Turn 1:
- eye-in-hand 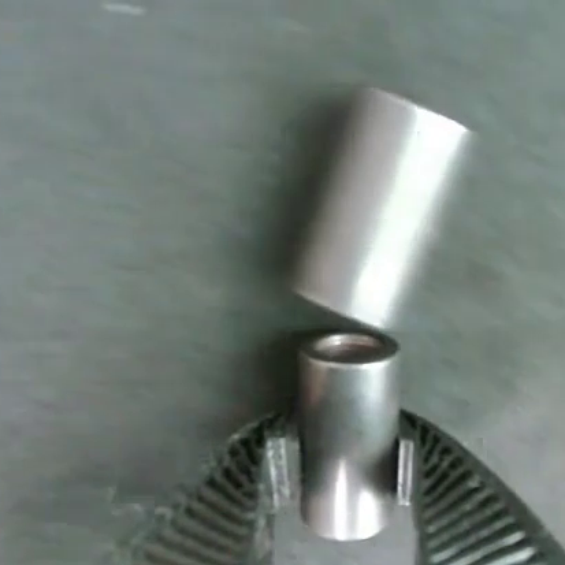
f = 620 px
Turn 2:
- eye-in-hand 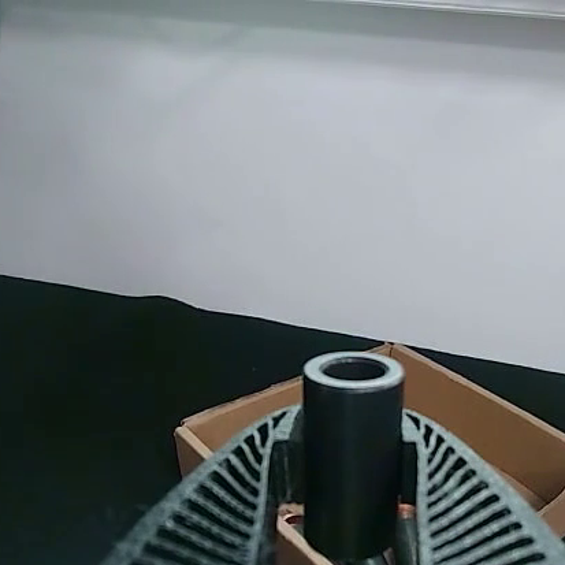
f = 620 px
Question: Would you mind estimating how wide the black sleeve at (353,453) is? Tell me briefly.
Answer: Around 1.8 cm, I'd say.

